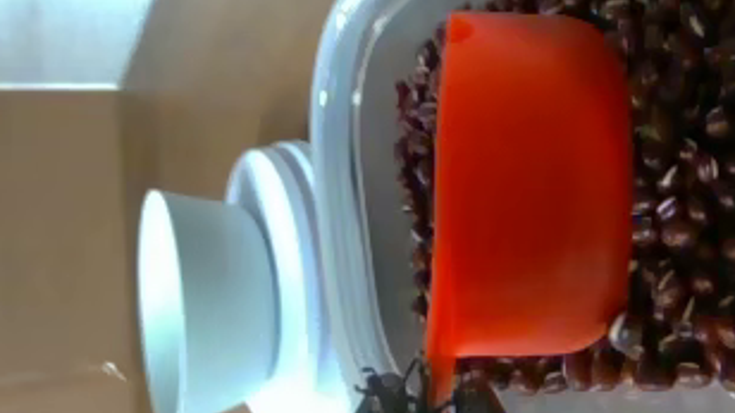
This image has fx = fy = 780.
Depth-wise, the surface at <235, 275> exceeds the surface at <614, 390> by 212 mm.
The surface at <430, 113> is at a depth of 199 mm.
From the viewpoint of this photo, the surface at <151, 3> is 911 mm away.
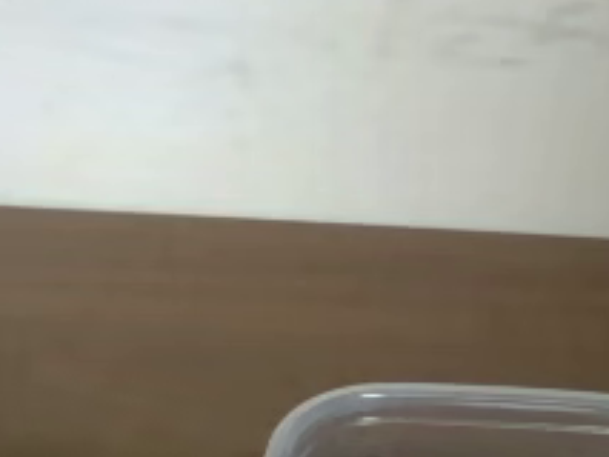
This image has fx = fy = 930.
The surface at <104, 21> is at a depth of 594 mm.
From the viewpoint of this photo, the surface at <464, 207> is 620 mm away.
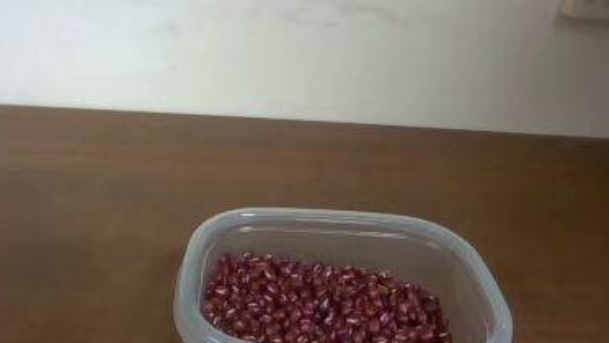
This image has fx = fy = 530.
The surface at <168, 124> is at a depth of 585 mm.
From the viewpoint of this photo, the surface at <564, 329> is 365 mm away.
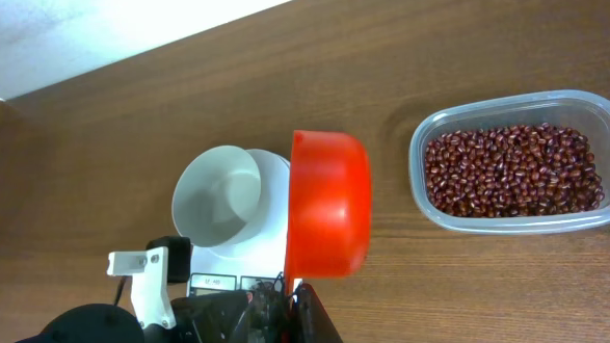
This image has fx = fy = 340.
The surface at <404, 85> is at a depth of 437 mm.
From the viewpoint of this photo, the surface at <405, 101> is 428 mm away.
